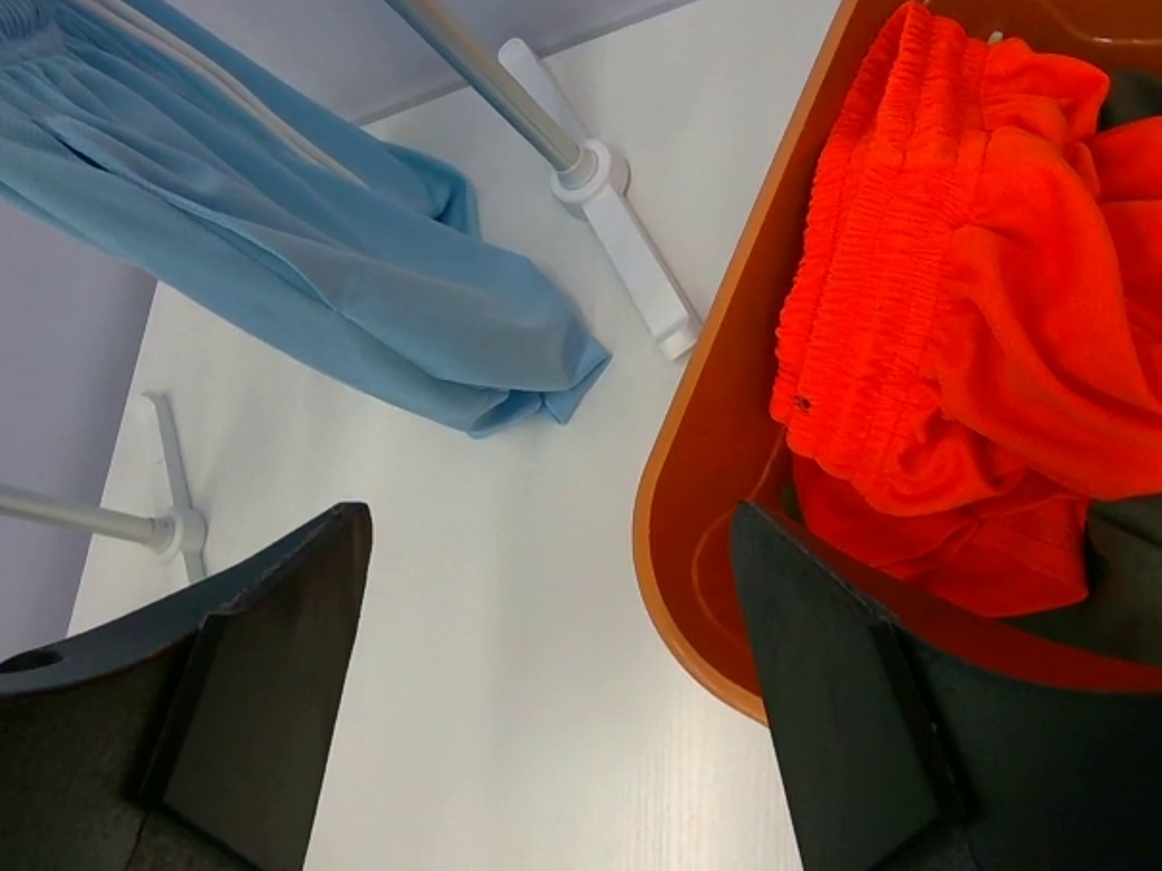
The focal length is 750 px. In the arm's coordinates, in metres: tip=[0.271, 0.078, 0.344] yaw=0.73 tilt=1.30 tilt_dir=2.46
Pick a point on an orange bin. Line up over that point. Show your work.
Orange bin: pixel (1088, 6)
Spot straight below the gripper: (854, 646)
Gap right in the image ≈ 0.171 m
Gap up in the image ≈ 0.287 m
Image right, in the arm's axes = (cos(yaw), sin(yaw)) = (cos(0.73), sin(0.73)) = (0.745, 0.667)
Image up, in the arm's axes = (-sin(yaw), cos(yaw)) = (-0.667, 0.745)
Move = gap right · image right + gap up · image up = 0.171 · (0.745, 0.667) + 0.287 · (-0.667, 0.745) = (-0.064, 0.328) m
Goal = tip + move = (0.271, 0.078) + (-0.064, 0.328) = (0.207, 0.406) m
Distance to move = √((-0.064)² + 0.328²) = 0.334 m
Already lined up (within 0.02 m)? 0.334 ≥ 0.02, so no
